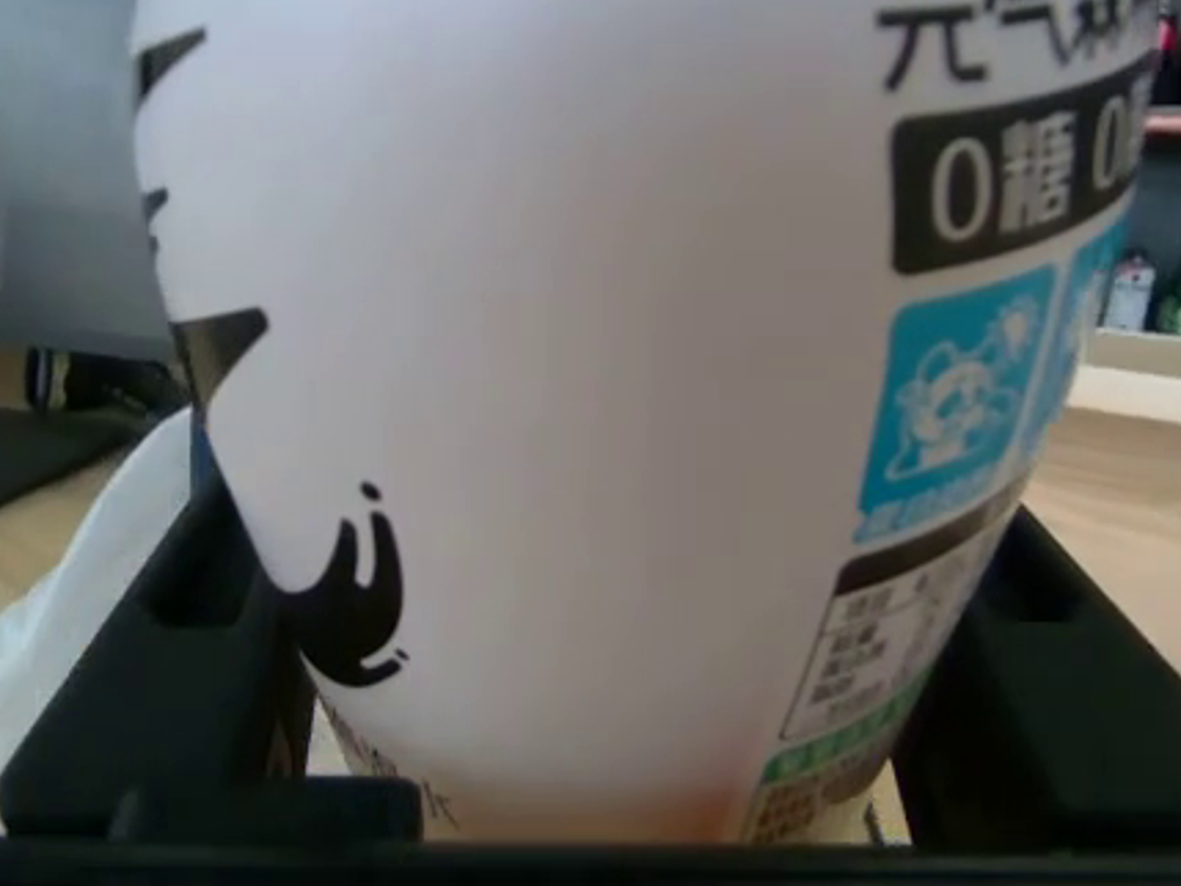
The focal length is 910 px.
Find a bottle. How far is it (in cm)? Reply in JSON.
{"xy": [549, 334], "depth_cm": 5.3}
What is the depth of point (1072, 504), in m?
0.466
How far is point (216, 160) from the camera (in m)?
0.058
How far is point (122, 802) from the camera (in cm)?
6.3
